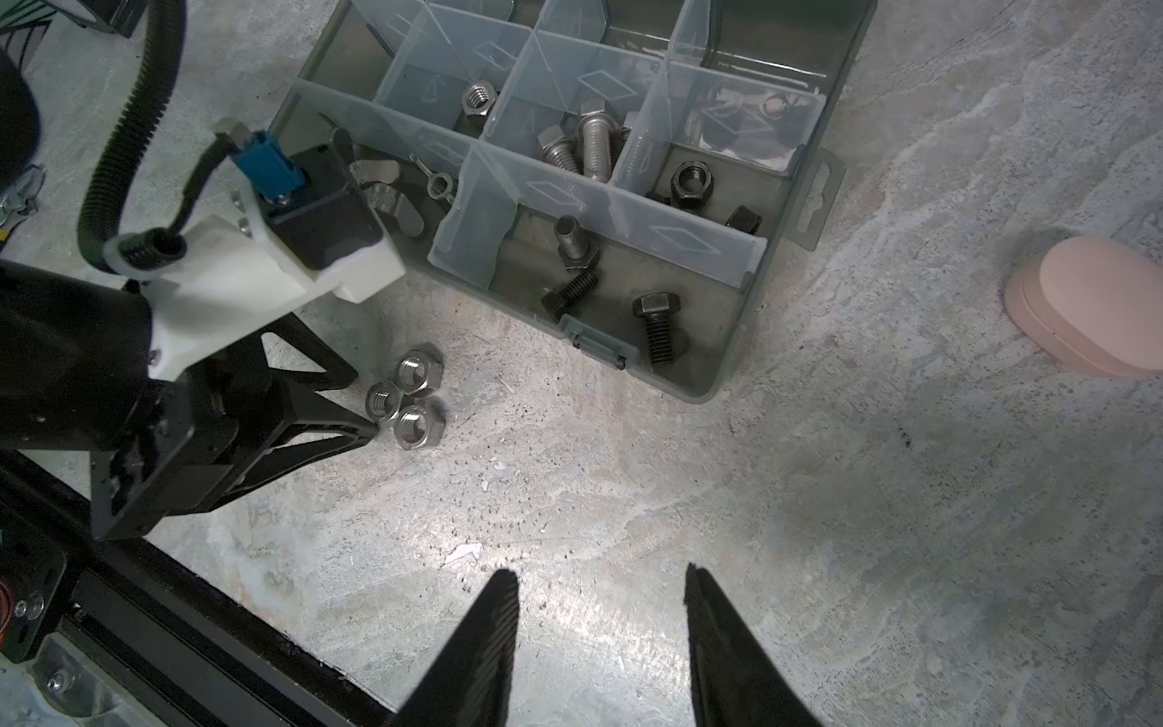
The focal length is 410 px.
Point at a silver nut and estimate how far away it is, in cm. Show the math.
Pixel: (418, 372)
Opposite edges: (419, 350), (419, 397)
Apparent size = 397 - 350 = 47 px
True size: about 2.6 cm
Distance = focal length * true size / apparent size = 410 * 2.6 / 47 = 22.7 cm
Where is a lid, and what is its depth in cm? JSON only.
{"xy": [1080, 268], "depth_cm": 16.8}
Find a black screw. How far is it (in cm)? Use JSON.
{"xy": [559, 298], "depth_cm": 22.2}
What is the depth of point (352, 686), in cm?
22.5
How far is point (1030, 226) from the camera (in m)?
0.198
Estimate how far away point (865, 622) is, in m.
0.183
